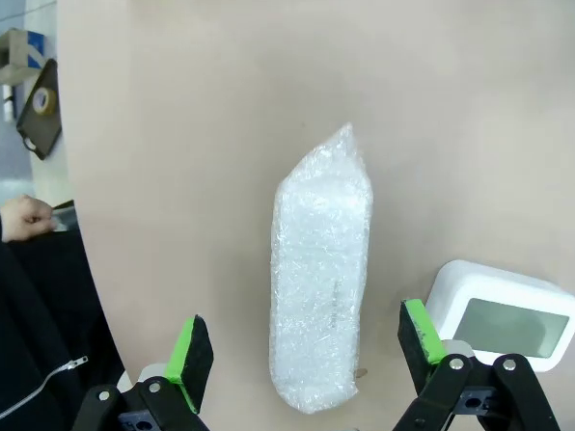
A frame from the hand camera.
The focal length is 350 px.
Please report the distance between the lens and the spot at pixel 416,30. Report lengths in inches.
7.6
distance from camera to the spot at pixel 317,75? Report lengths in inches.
8.1
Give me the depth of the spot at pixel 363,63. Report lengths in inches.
7.9
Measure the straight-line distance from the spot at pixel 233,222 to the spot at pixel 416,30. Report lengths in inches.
6.9
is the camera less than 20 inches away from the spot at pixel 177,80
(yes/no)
Yes.
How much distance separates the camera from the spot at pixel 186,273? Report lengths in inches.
9.4
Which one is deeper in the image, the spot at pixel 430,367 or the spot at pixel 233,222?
spot at pixel 233,222
